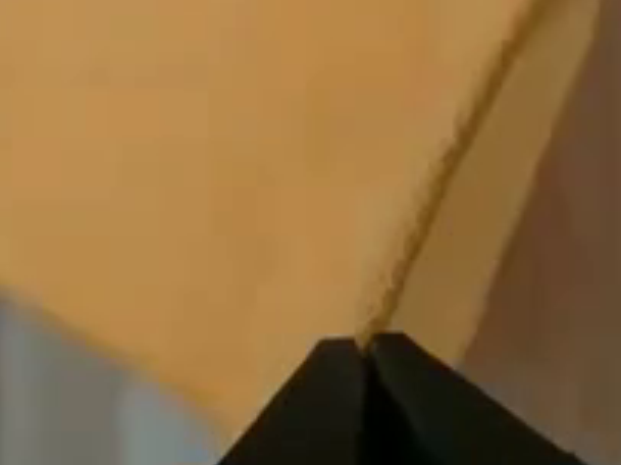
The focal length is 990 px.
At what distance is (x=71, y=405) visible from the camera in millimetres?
271

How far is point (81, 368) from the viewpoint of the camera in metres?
0.27

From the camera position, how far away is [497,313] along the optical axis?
0.23 metres

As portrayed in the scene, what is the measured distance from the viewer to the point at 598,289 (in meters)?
0.22

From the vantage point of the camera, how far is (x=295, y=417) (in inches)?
3.27

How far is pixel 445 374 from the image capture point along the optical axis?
0.309 ft
